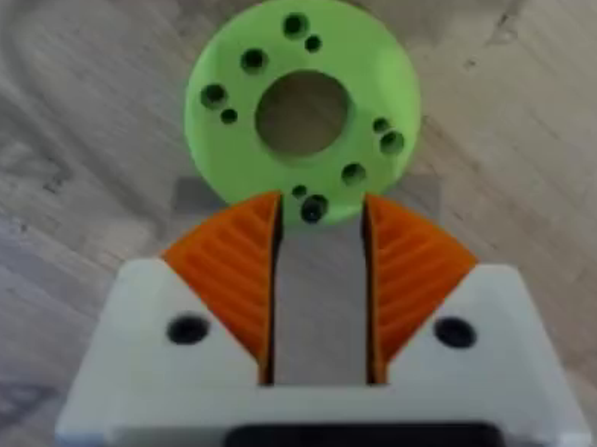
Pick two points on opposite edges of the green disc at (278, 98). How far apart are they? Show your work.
Real size ≈ 8.6 cm
Edge pixels: (195, 66), (412, 151)
Size in the image = √((412 − 195)² + (151 − 66)²) = 233 px
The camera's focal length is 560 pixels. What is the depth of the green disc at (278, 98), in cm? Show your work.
Depth = focal length × real size ÷ size in the image = 560 × 8.6 ÷ 233 = 20.7 cm
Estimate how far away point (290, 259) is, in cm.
24.3
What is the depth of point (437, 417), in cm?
9.4
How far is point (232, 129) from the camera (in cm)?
20.3
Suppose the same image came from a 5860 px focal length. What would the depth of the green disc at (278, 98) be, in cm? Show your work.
Depth = focal length × real size ÷ size in the image = 5860 × 8.6 ÷ 233 = 216.3 cm
